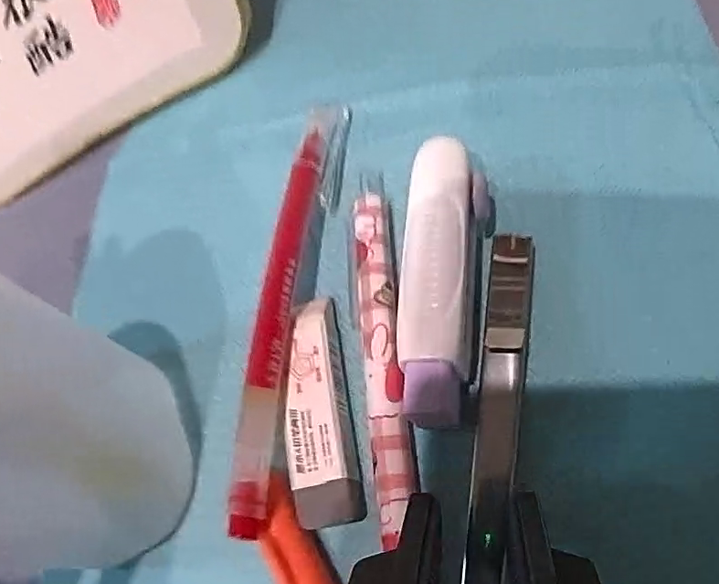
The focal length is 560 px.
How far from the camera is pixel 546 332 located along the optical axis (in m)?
0.141

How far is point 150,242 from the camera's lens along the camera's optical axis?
0.208 meters

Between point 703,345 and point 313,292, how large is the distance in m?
0.112

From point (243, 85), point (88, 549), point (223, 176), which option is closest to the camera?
point (88, 549)

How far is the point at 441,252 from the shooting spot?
13.5cm

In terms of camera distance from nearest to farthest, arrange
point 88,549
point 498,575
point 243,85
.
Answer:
point 498,575 < point 88,549 < point 243,85

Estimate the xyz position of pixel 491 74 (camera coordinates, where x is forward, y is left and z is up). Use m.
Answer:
(0.185, -0.043, 0.078)

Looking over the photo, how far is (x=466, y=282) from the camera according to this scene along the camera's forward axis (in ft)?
0.434

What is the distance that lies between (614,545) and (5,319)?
0.497ft

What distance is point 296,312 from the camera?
0.526ft

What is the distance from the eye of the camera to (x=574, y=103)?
6.62 inches

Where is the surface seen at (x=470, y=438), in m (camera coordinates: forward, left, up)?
(0.136, -0.027, -0.037)

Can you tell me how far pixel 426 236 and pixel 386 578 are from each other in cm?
8.2

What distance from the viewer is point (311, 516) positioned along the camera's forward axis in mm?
134

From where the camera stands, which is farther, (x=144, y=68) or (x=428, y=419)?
(x=144, y=68)

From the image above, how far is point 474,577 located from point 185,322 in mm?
123

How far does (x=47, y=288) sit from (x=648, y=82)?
0.821 feet

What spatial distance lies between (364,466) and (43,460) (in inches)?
3.23

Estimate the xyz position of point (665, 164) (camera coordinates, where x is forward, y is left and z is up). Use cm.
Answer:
(14.8, -8.9, 4.1)

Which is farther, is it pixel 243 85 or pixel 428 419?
pixel 243 85

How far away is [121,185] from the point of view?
0.231 metres

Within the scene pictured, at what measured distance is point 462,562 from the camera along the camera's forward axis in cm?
12.3

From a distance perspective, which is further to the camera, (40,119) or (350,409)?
(40,119)
